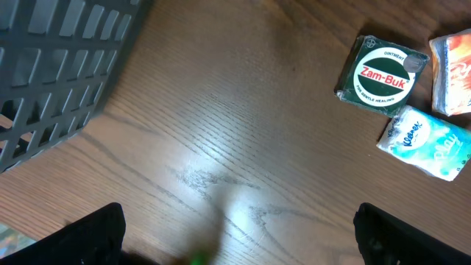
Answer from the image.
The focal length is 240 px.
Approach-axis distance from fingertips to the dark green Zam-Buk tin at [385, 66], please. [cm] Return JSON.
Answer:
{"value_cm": 16.0}
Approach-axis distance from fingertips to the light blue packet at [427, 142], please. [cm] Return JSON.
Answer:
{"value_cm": 13.4}
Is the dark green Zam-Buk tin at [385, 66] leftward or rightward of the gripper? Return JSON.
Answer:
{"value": "right"}
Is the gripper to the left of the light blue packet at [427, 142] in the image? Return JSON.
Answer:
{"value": true}
